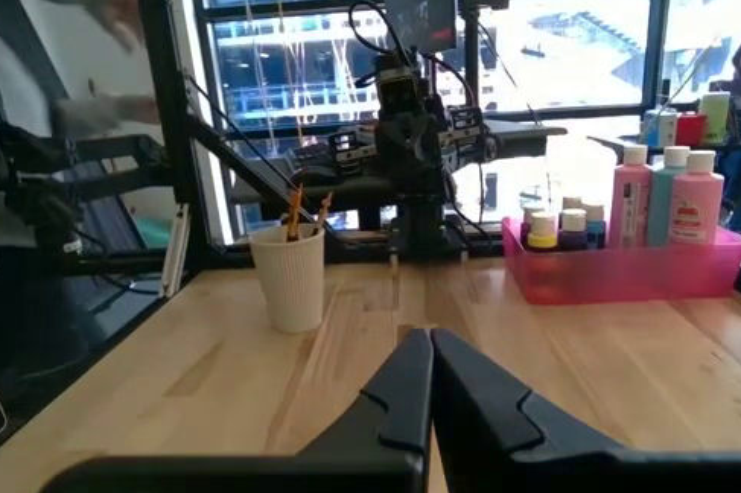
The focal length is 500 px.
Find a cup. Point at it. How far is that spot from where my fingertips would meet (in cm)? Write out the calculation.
Where the fingertips would meet: pixel (439, 346), depth ≈ 10.9 cm
Cup: pixel (286, 260), depth ≈ 51.6 cm
Ahead = object depth - fingertip depth = 51.6 - 10.9 = 40.7 cm
Right of the fingertips ≈ -11.9 cm
Down from the fingertips ≈ -2.0 cm
Distance = √(ahead² + right² + down²) = √(40.7² + (-11.9)² + (-2.0)²) = 42.5 cm
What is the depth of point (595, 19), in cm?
339.0
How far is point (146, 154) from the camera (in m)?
0.794
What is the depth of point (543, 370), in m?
0.451
